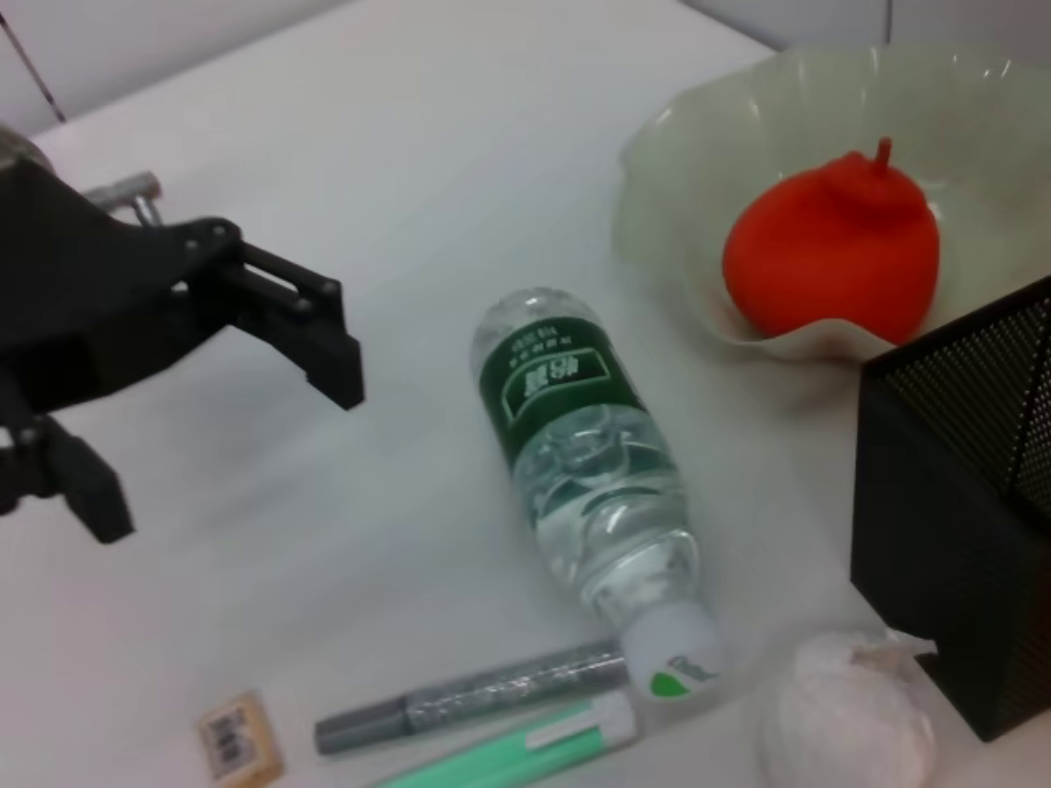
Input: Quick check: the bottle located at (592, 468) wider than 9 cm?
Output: no
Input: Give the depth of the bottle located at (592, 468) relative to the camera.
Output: 34.6 cm
